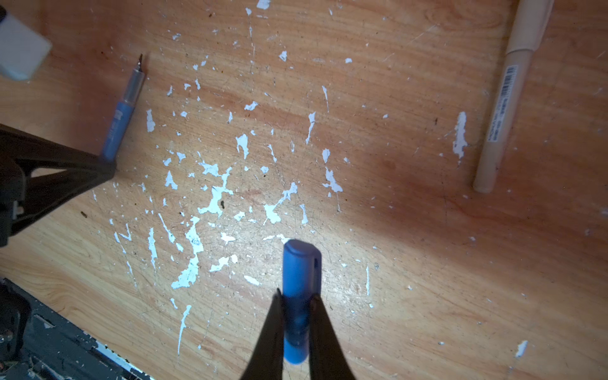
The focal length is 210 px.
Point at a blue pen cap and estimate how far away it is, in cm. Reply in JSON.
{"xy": [300, 254], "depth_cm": 8.0}
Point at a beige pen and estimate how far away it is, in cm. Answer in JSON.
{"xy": [482, 184], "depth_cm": 13.6}
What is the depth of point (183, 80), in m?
0.19
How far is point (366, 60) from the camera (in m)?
0.15
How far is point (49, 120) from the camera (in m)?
0.23
